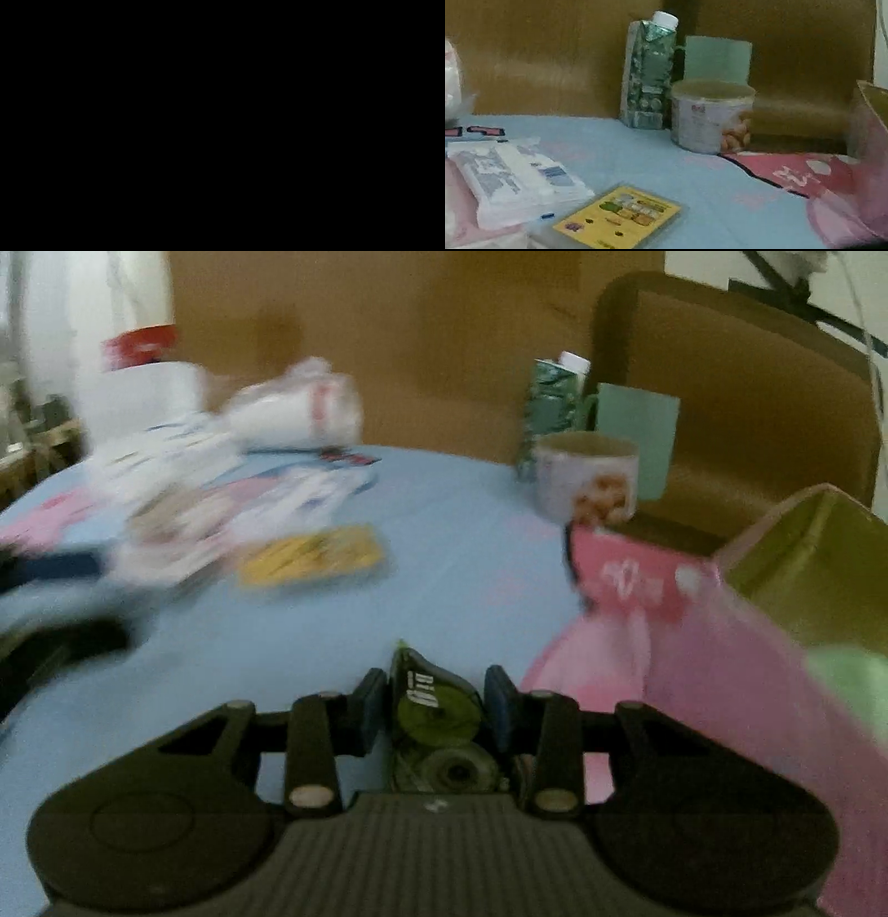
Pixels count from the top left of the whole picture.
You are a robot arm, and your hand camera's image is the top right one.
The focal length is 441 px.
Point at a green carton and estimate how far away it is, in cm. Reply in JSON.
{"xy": [649, 76], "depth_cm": 47.4}
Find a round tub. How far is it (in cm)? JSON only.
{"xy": [712, 114], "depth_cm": 40.5}
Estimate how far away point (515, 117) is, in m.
0.455
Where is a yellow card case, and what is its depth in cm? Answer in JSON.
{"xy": [617, 224], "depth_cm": 25.3}
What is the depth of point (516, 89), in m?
0.506
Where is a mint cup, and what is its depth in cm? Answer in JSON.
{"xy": [717, 61], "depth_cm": 49.4}
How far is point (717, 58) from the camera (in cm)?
49.4
